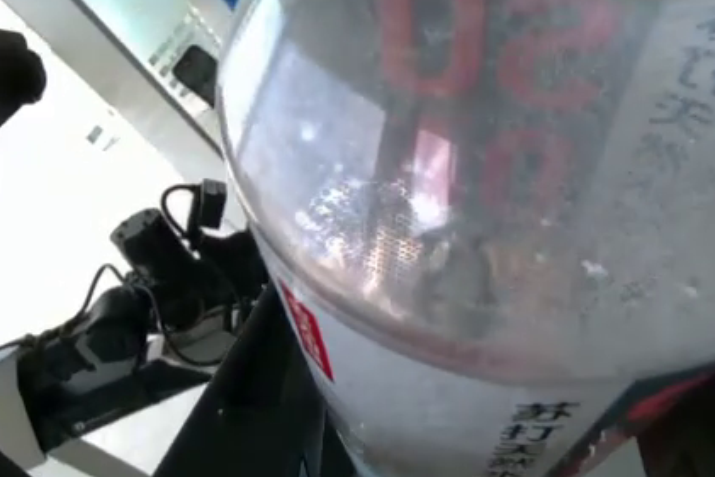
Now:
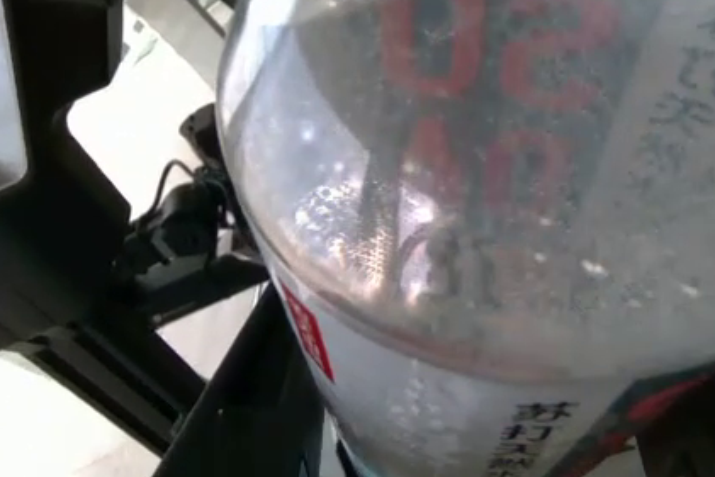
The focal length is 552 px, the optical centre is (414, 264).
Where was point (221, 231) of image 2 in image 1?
[151, 336]
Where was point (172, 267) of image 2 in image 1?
[98, 373]
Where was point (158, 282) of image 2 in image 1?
[84, 388]
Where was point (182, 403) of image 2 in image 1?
out of view
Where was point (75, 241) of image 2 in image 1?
out of view
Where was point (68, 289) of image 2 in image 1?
out of view
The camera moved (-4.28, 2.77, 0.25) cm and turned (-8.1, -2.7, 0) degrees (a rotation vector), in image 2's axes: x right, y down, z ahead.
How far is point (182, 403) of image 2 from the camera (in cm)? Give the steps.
Match in image 1: out of view, so can't triangulate
Estimated depth ≈ 29.8 cm
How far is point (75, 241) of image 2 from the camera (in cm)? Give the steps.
Match in image 1: out of view, so can't triangulate
Estimated depth ≈ 22.6 cm
